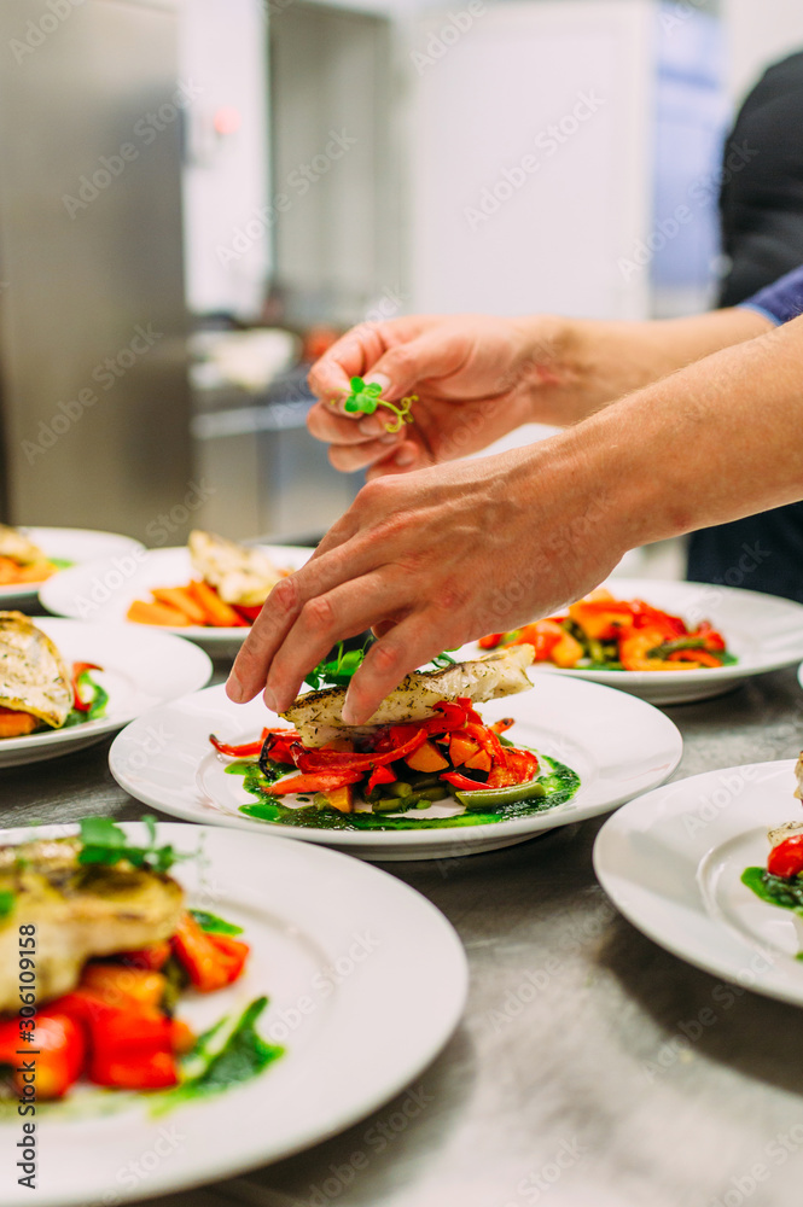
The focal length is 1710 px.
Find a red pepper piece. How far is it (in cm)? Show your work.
Position in the image: (315, 781)
Endpoints: (261, 789), (364, 773)
Size in pixels = √((364 − 261)² + (789 − 773)²) = 104 px
Real size ≈ 5.3 cm
Depth = focal length × real size ÷ size in pixels = 1710 × 5.3 ÷ 104 = 87.1 cm
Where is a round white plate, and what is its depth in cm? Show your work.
Position in the image: (543, 722)
Endpoints: (114, 775), (679, 756)
Size in pixels = √((679 − 114)² + (775 − 756)²) = 565 px
Real size ≈ 29.9 cm
Depth = focal length × real size ÷ size in pixels = 1710 × 29.9 ÷ 565 = 90.5 cm
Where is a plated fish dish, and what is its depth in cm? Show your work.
Position in the image: (402, 754)
Endpoints: (228, 773), (569, 769)
Size in pixels = √((569 − 228)² + (773 − 769)²) = 341 px
Real size ≈ 17.6 cm
Depth = focal length × real size ÷ size in pixels = 1710 × 17.6 ÷ 341 = 88.3 cm
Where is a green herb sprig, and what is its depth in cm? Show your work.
Position in the image: (121, 846)
Endpoints: (81, 837), (188, 857)
Size in pixels = √((188 − 81)² + (857 − 837)²) = 109 px
Real size ≈ 4.4 cm
Depth = focal length × real size ÷ size in pixels = 1710 × 4.4 ÷ 109 = 69.0 cm
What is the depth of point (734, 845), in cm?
81.5
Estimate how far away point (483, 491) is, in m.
0.82
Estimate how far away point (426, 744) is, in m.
0.88
